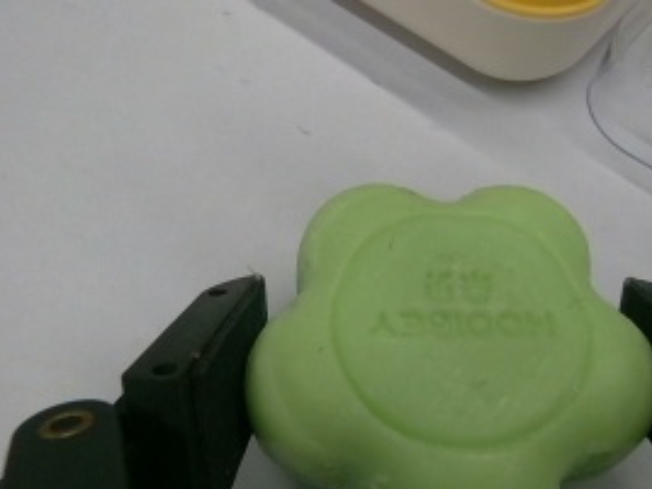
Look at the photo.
Estimate the green soap's real width, not how big it looks in the image.
5.5 cm
Depth of the green soap from the viewer?
6.7 cm
